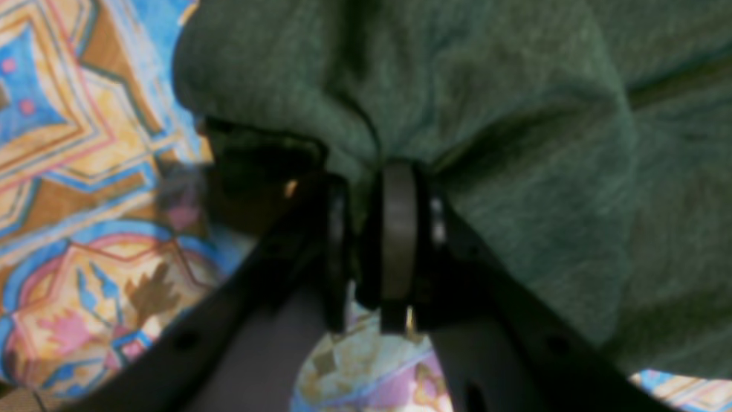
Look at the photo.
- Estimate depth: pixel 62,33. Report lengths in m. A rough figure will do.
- About 0.13 meters from the camera.
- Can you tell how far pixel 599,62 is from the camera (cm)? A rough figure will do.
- Pixel 599,62 sits about 12 centimeters away.
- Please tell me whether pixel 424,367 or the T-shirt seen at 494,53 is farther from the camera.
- Pixel 424,367 is the farther one.
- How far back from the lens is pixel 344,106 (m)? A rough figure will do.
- Close to 0.12 meters.
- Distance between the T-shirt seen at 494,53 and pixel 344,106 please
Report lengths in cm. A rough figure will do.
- That's roughly 5 centimeters.
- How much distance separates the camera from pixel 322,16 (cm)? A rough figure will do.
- Maybe 12 centimeters.
